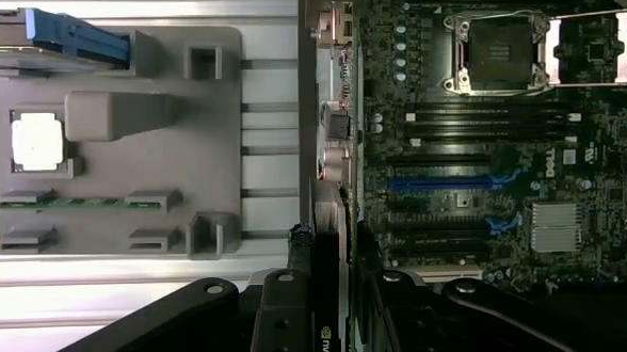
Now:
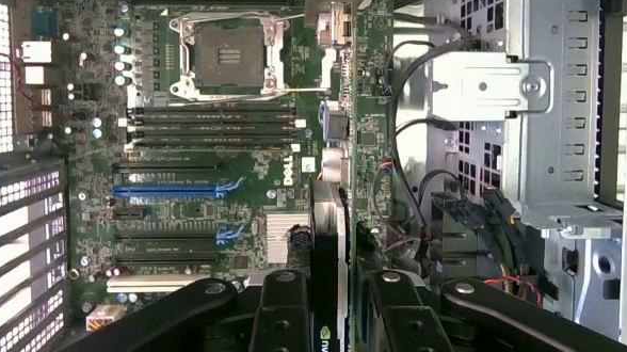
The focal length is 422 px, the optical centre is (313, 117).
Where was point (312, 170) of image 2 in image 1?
[573, 162]
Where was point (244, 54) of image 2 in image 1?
[513, 51]
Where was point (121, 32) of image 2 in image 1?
[402, 29]
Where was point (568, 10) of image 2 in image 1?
out of view
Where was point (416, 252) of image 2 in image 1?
out of view
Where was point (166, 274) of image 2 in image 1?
[434, 265]
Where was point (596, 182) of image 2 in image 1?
out of view
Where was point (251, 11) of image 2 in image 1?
[522, 9]
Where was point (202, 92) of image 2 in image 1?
[472, 87]
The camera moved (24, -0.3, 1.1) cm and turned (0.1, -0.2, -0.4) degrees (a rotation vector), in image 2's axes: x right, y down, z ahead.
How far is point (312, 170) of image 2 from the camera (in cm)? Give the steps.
Match in image 1: (573, 162)
Lens distortion: small
With the camera's turn undone = (573, 162) rotated by (-0.1, 0.2, 0.4) degrees = (575, 165)
Shift in x = 575 - 312 = 263 px
Pixels from centre = 575 - 313 = 262 px
Depth = (focal length * move right - pixels from centre * move ahead) / shift = (422 * 24 - 262 * 1.1) / 263 = (10128 - 288.2) / 263 = 9839.8 / 263 = 37.4 cm
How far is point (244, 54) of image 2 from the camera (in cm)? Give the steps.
Match in image 1: (513, 51)
Lens distortion: small
With the camera's turn undone = (513, 51) rotated by (-0.1, 0.2, 0.4) degrees = (515, 53)
Shift in x = 515 - 244 = 271 px
Pixels from centre = 515 - 313 = 202 px
Depth = (focal length * move right - pixels from centre * move ahead) / shift = (422 * 24 - 202 * 1.1) / 271 = (10128 - 222.2) / 271 = 9905.8 / 271 = 36.6 cm
